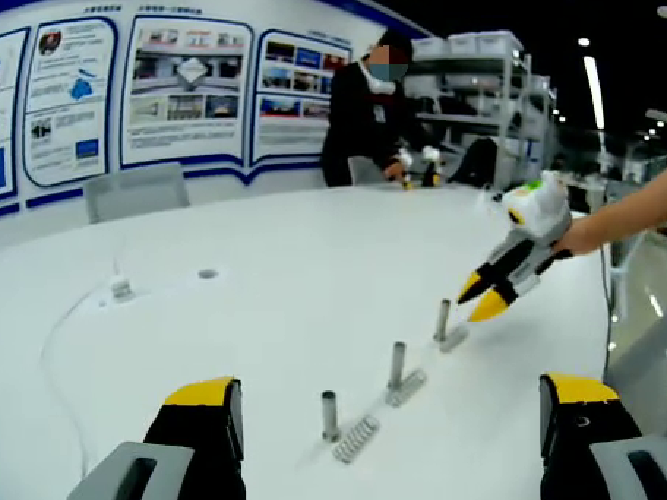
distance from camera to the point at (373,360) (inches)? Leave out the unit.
13.6
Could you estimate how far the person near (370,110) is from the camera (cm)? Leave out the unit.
141.9
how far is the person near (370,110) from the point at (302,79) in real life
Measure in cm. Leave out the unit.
127.5
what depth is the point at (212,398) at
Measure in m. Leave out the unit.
0.089
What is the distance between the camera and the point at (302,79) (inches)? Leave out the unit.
92.2
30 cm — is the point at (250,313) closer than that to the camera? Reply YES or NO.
NO
